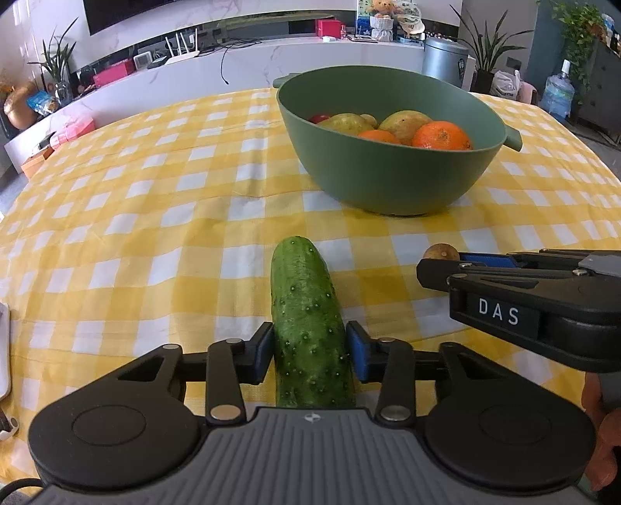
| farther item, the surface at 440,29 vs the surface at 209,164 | the surface at 440,29 |
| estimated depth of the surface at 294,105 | 23.3 cm |
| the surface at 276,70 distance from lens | 133.4 cm |
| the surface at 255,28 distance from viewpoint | 131.8 cm |
